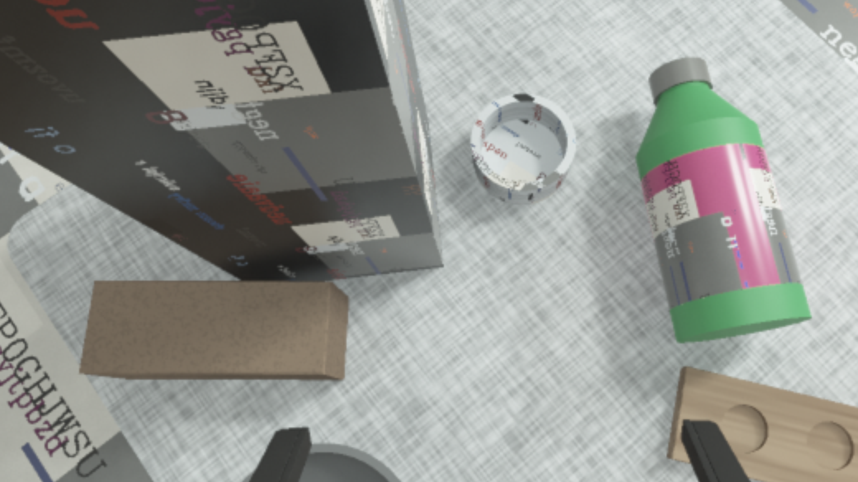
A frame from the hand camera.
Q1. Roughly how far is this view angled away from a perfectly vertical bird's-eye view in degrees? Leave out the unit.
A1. 17

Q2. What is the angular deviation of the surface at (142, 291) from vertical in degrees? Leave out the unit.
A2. 89

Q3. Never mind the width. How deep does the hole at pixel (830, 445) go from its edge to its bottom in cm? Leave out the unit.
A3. 0.3

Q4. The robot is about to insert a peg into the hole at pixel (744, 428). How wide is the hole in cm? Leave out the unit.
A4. 2.2

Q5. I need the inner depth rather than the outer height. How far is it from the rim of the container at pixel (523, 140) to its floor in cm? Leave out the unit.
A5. 2.0

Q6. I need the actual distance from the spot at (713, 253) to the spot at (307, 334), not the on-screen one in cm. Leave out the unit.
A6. 18.4

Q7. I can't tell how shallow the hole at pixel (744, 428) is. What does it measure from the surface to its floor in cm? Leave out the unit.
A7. 0.4

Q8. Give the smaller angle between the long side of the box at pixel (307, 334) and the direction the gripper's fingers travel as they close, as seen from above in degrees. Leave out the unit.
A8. 1

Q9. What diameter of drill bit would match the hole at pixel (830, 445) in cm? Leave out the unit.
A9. 2.2

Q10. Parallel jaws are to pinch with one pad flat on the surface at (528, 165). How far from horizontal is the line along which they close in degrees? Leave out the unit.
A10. 90

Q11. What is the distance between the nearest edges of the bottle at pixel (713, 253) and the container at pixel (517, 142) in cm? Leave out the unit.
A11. 3.1

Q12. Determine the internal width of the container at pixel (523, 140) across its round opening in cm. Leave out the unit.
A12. 4.5

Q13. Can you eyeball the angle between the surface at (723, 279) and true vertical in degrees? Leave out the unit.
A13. 63

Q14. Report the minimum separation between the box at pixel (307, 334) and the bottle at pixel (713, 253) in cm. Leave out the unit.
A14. 15.5

